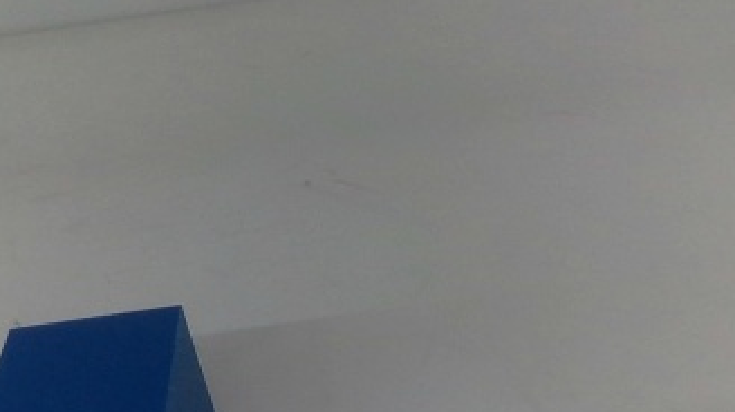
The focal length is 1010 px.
The z-distance from the camera to the spot at pixel (310, 242) is 40cm.
The distance separating the spot at pixel (256, 10) and the spot at pixel (341, 10) is roughly 6cm.
The z-distance from the camera to the spot at pixel (644, 180) is 40cm.
The camera's distance to the spot at pixel (79, 247) comes out to 42cm.
The estimated depth of the spot at pixel (485, 390) from the camera is 31cm.
The depth gap between the spot at pixel (563, 301) and the farther spot at pixel (256, 10) is 27cm.
The spot at pixel (341, 10) sits 60cm from the camera.
